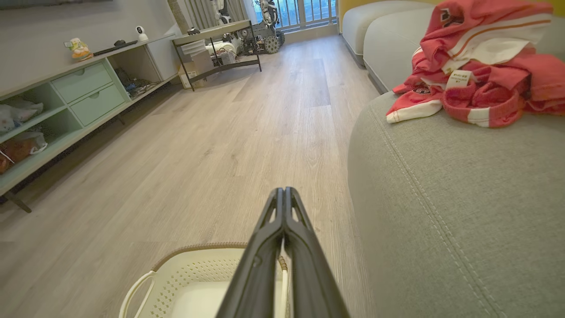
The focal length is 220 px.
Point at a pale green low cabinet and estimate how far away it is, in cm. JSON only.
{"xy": [79, 92], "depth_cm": 131.0}
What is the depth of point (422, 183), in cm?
25.9
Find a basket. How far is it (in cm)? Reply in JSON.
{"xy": [194, 274], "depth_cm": 51.0}
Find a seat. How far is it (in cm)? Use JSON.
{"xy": [454, 211], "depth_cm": 21.7}
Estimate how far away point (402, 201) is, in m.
0.265
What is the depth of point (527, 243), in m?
0.170
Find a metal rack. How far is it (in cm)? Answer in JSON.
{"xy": [224, 29], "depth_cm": 197.8}
